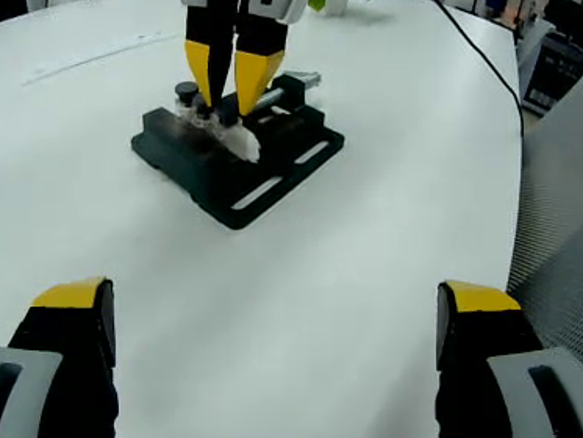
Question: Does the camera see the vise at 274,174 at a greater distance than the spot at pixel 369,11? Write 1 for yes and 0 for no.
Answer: 0

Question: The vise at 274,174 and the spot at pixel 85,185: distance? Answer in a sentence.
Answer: The estimated distance from the spot at pixel 85,185 to the vise at 274,174 is 15 cm.

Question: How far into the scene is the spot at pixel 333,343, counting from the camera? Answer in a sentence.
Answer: Relative to the camera, the spot at pixel 333,343 sits at a depth of 17 cm.

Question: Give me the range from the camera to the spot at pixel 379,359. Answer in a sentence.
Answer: Along the camera's viewing axis, the spot at pixel 379,359 is 17 cm out.

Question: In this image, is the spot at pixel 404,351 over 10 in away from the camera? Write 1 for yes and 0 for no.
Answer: 0

